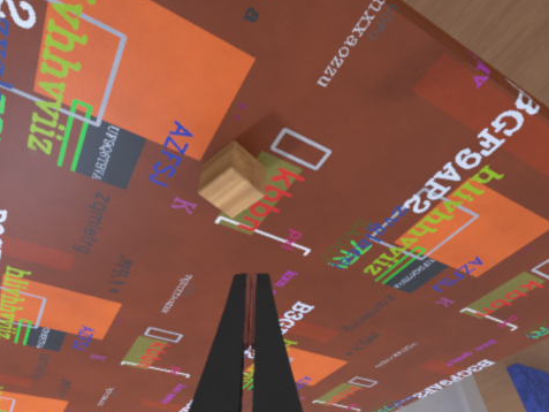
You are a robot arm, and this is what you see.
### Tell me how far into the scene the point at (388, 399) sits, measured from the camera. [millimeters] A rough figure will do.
406 millimetres.

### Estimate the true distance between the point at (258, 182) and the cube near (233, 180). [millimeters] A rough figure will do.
13 millimetres.

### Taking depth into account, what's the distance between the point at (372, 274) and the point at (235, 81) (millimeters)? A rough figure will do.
158 millimetres.

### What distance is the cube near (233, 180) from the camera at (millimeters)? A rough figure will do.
168 millimetres.

